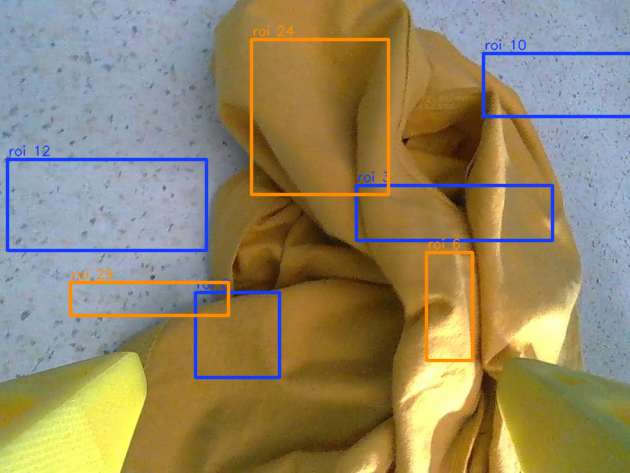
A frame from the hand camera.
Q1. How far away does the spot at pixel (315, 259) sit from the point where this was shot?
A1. 0.181 m

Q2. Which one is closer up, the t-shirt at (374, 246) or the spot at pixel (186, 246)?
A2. the t-shirt at (374, 246)

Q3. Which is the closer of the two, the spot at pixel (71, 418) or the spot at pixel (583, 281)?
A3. the spot at pixel (71, 418)

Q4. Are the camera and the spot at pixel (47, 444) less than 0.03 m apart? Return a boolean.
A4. false

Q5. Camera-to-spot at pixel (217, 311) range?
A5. 0.168 m

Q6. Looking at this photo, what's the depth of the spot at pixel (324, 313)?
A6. 0.167 m

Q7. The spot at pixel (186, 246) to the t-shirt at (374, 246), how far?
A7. 0.101 m

